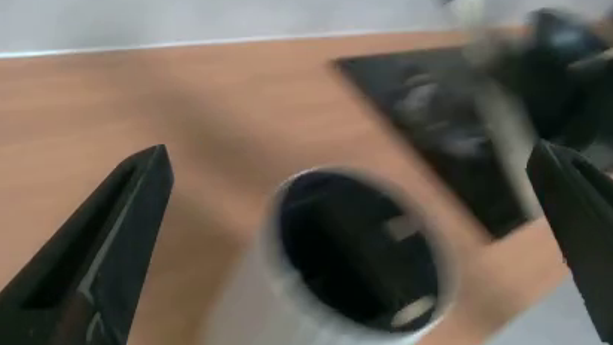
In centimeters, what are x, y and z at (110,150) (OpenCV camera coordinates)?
(-23.1, -2.5, 57.2)

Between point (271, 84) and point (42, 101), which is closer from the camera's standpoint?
point (42, 101)

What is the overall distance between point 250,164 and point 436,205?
0.981 feet

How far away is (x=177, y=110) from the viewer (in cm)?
65.6

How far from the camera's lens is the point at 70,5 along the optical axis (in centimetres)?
62.0

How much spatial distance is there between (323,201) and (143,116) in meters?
0.354

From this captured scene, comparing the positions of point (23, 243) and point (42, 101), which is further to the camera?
point (42, 101)

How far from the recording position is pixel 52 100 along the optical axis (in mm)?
589

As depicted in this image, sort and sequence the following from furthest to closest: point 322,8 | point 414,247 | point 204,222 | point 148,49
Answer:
point 322,8 > point 148,49 > point 204,222 > point 414,247

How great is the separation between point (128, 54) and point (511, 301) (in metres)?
0.649

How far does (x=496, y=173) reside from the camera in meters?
0.865

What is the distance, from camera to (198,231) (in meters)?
0.542

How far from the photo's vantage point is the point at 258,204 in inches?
23.60

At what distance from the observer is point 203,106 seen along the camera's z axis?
68.2 cm

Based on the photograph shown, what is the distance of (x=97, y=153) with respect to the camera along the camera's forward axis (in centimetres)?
56.2

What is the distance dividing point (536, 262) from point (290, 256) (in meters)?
0.568

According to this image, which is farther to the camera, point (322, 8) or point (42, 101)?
point (322, 8)

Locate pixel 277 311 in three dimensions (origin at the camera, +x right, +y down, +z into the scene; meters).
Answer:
(-0.019, 0.090, 0.313)

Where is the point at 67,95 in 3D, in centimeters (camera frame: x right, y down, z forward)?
(-29.7, -9.5, 60.4)

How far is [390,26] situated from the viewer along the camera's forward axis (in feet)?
3.436

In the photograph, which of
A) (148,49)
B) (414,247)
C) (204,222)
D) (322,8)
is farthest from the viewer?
(322,8)

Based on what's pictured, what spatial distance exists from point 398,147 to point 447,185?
10.1cm

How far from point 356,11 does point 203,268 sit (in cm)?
64.3
